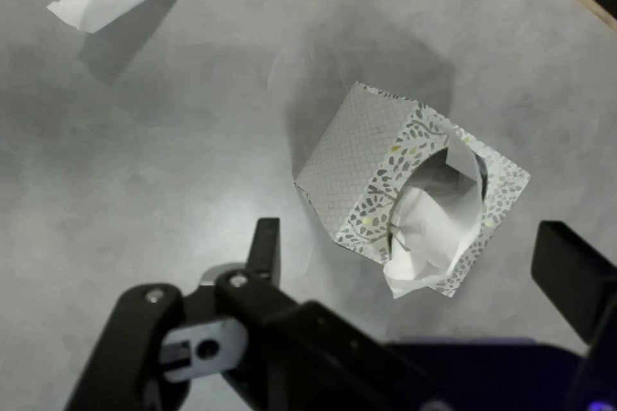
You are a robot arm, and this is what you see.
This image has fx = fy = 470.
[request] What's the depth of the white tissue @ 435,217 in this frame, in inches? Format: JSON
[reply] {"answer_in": 11.6}
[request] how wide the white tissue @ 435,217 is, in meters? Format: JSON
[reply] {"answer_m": 0.055}
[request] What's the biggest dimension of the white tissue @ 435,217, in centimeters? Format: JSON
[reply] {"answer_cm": 10.9}
